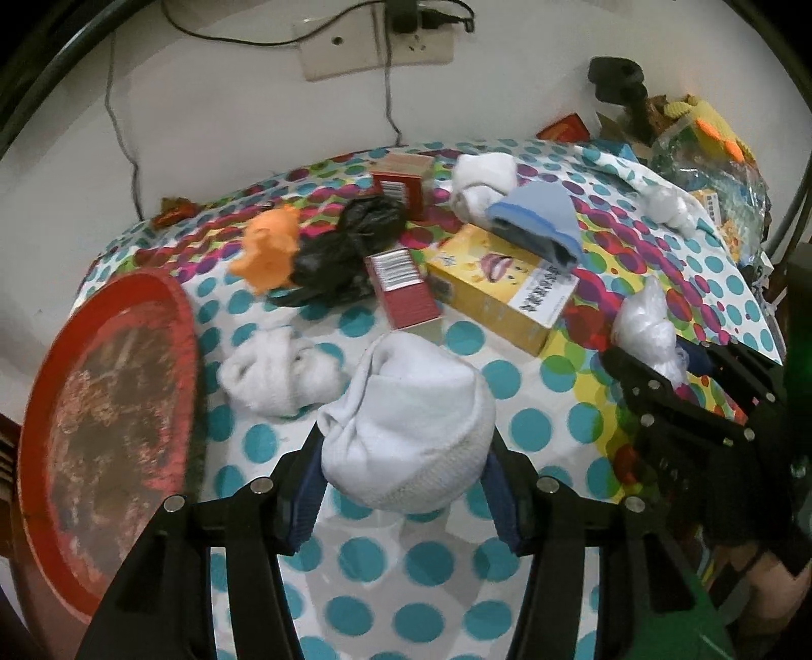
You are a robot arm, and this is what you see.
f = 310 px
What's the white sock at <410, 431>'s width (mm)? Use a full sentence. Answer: The real-world width of the white sock at <410, 431> is close to 50 mm.
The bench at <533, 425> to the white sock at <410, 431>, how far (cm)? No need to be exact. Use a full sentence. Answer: As the crow flies, the bench at <533, 425> to the white sock at <410, 431> is 10 cm.
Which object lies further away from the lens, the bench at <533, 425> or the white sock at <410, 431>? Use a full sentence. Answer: Of the bench at <533, 425> and the white sock at <410, 431>, the more distant from the viewpoint is the bench.
